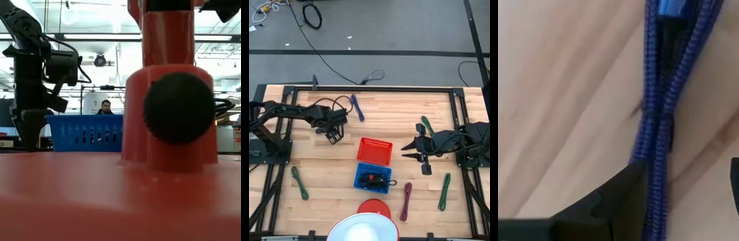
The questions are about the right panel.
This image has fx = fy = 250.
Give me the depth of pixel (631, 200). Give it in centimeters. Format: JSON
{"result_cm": 7.4}
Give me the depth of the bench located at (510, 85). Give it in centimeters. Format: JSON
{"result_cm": 14.6}
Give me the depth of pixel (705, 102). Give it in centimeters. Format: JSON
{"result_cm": 10.9}
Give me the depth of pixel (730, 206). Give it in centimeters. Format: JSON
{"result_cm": 11.4}
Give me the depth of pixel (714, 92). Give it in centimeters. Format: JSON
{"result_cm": 10.7}
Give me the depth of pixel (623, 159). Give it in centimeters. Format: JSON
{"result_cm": 13.0}
